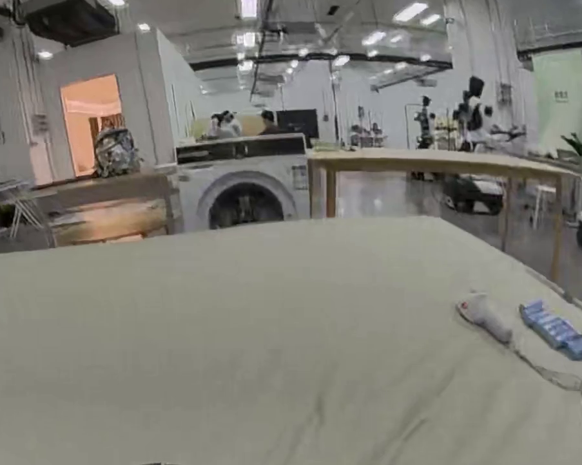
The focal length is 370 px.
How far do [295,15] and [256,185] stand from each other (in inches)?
309.87

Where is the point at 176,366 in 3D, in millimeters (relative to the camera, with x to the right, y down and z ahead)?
(-150, 181, 452)

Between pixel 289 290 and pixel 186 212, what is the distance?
1.094 m

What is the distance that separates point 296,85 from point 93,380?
8613 millimetres

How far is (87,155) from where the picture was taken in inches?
240.97

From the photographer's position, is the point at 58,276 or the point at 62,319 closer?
the point at 62,319

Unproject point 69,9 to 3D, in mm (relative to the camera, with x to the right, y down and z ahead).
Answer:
(-2856, -3562, 4241)

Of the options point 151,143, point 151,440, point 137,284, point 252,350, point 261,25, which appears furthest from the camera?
point 261,25

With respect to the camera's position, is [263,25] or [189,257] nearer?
[189,257]

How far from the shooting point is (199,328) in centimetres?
55.6

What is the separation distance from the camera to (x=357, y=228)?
43.71 inches

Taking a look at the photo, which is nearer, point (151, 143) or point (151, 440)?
point (151, 440)

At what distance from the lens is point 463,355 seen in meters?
0.477

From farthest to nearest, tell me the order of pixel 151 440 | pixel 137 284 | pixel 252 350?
pixel 137 284 > pixel 252 350 > pixel 151 440

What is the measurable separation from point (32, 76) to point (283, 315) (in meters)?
7.096

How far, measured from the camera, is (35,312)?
59.7cm

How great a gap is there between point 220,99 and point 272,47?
5.764 feet

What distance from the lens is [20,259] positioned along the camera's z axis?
98.1 cm

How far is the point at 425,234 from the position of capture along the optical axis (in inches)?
41.67

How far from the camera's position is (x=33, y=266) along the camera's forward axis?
90.1cm

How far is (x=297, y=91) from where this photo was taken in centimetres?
825.3

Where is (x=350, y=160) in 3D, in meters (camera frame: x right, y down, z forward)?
(0.290, -0.335, 1.731)

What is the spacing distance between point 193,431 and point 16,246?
15.272 feet
